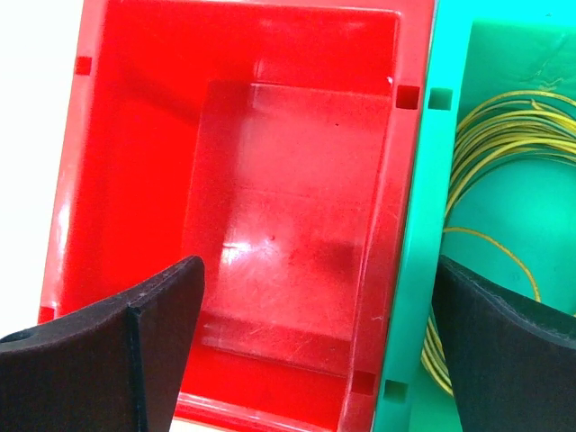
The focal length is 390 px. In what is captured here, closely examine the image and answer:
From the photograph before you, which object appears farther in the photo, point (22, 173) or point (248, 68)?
point (22, 173)

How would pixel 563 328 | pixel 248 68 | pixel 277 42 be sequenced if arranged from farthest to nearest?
pixel 248 68 > pixel 277 42 > pixel 563 328

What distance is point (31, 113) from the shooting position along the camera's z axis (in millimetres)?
239

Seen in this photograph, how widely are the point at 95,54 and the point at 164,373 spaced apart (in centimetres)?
11.5

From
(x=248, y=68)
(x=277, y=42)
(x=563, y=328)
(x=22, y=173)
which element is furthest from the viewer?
(x=22, y=173)

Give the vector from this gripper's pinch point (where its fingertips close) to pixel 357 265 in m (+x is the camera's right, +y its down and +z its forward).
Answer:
(0.025, 0.007, 0.047)

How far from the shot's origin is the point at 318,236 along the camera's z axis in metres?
0.200

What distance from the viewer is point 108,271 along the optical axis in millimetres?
169

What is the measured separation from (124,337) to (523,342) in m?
0.087

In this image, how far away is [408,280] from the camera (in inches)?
4.80

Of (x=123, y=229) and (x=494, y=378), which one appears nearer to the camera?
(x=494, y=378)

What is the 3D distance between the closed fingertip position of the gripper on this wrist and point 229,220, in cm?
7.5

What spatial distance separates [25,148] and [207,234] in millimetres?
124

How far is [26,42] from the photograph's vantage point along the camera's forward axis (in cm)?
24.0

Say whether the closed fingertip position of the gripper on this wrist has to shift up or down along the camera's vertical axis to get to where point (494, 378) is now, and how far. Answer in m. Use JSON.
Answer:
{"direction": "down", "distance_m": 0.021}

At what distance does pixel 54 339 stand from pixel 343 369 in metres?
0.151

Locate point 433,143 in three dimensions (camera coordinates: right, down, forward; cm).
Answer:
(4.6, -2.3, 12.1)

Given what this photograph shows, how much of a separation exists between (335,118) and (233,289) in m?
0.103

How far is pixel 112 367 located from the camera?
8.6cm

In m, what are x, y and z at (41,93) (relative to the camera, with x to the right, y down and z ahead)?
(-0.142, -0.071, 0.238)

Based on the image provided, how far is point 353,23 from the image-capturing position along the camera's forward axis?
0.140m

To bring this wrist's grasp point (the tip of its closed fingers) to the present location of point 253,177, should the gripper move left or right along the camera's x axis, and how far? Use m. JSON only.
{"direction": "left", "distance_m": 0.028}

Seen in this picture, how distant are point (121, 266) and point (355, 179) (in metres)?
0.116

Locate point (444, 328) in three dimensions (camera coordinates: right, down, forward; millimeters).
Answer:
(52, 37, 125)

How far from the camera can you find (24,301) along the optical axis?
9.40 inches

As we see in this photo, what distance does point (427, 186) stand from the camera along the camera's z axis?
121 mm

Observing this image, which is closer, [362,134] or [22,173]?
[362,134]
